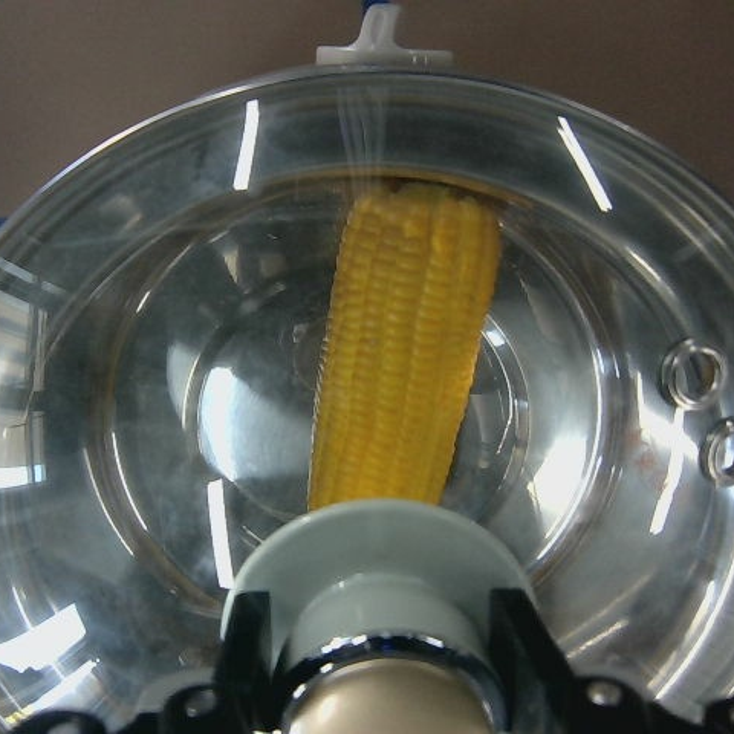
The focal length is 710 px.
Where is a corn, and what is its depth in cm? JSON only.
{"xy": [407, 352], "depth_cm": 21.4}
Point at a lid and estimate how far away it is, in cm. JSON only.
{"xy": [109, 398], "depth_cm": 23.5}
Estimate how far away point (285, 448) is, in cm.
29.5
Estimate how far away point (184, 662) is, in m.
0.246
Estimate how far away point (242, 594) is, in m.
0.148
